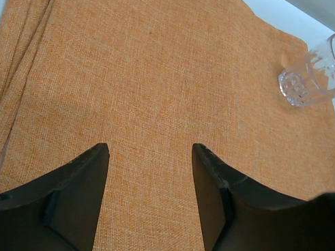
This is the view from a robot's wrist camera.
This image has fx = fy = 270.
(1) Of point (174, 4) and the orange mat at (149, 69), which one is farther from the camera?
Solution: Point (174, 4)
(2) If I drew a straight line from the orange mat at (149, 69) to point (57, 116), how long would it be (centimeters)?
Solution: 11.2 cm
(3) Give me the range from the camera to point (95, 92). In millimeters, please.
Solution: 247 mm
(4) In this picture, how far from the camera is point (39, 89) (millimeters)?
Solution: 217 mm
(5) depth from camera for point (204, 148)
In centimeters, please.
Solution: 13.5 cm
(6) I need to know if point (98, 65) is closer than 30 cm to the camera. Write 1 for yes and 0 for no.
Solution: 1
